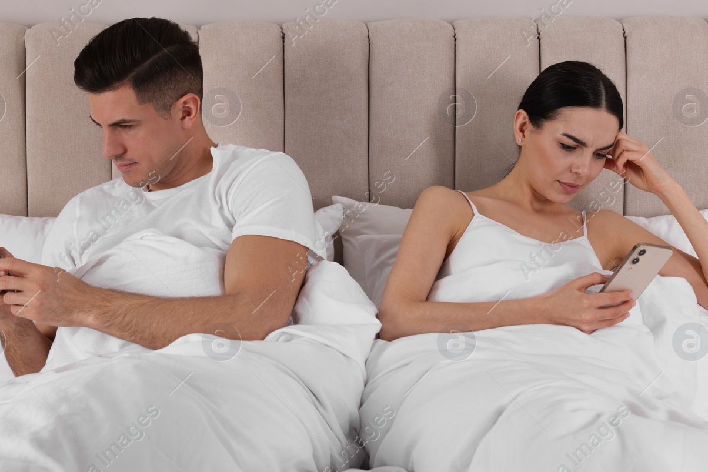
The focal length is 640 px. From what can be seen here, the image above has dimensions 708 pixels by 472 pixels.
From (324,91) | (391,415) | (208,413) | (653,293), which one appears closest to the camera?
(208,413)

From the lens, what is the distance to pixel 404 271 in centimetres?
130

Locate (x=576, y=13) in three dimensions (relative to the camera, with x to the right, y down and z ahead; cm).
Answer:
(61, -61, 176)

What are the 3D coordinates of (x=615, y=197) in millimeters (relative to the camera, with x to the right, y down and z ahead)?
(674, -101, 1661)

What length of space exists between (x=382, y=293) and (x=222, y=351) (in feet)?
1.75

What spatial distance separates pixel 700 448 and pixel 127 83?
1.15 metres

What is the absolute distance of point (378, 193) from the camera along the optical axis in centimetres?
164

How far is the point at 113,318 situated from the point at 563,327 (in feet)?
2.66

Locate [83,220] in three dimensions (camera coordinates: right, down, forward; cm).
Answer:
(-57, -3, 132)

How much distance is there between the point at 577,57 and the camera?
163 centimetres

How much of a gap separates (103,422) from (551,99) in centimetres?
111

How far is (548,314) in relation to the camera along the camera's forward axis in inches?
48.7

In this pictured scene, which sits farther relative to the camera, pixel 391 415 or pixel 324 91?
pixel 324 91

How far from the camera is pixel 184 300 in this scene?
1106 millimetres

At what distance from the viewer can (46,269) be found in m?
1.07

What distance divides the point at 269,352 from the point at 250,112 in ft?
2.53

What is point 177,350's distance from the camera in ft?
3.28

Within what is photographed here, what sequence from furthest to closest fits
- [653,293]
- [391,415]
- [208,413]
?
[653,293] → [391,415] → [208,413]

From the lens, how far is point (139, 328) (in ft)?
3.59

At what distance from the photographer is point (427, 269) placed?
1.32 metres

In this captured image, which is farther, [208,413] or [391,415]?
[391,415]

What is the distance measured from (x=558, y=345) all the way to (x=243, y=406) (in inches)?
22.7
